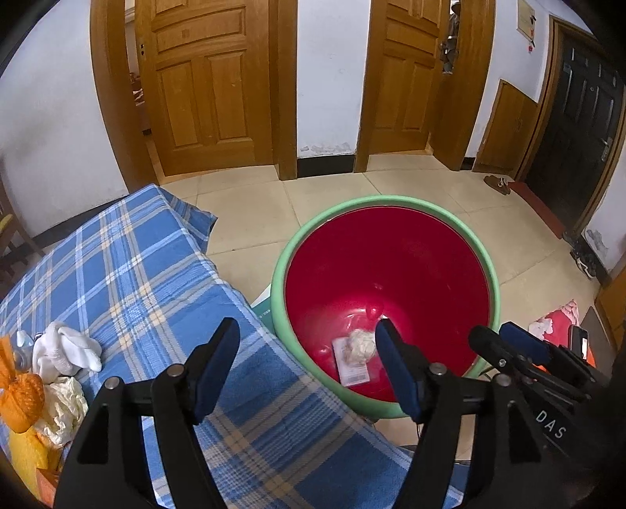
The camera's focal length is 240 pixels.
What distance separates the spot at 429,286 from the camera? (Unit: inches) Around 13 inches.
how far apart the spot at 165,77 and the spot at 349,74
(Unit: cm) About 102 centimetres apart.
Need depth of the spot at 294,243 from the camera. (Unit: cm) That's 25 centimetres.
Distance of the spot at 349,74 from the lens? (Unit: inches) 36 inches or so.
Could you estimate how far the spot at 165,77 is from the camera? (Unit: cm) 88 centimetres.
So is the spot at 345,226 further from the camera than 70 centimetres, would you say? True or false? False
